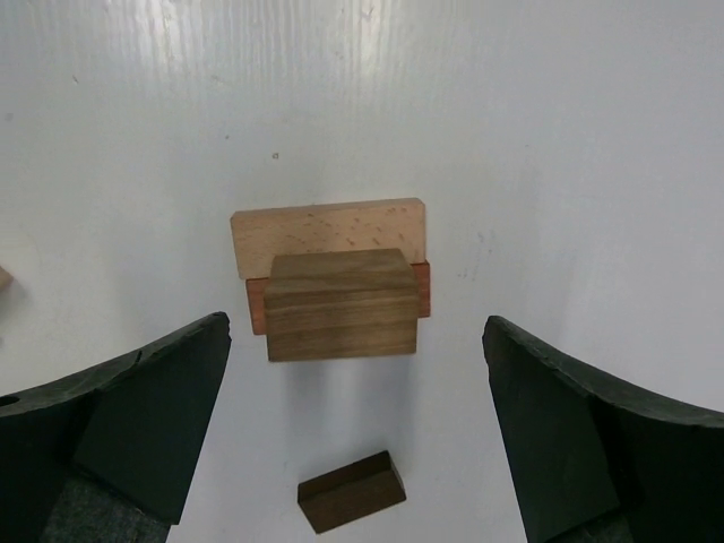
Question: Which vertical direction in the image is the dark brown block at (365, 487) from the tan block at (347, 304)? Answer up or down.
Answer: down

Question: which direction in depth does the tan block at (347, 304) travel to get to the dark brown block at (365, 487): farther from the camera or closer to it?
Answer: farther

